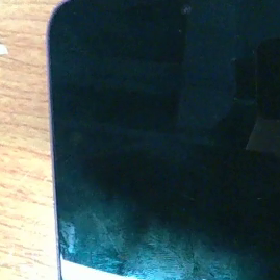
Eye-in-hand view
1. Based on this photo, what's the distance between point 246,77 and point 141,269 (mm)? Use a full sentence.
The estimated distance from point 141,269 to point 246,77 is 61 millimeters.
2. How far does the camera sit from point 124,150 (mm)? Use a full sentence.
Point 124,150 sits 116 millimeters from the camera.
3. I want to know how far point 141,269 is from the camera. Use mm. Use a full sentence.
From where the picture was taken, point 141,269 is about 119 millimeters away.
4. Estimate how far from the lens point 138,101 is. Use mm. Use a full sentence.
The estimated depth of point 138,101 from the camera is 112 millimeters.
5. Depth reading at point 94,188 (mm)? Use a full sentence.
The distance between the lens and point 94,188 is 121 millimeters.
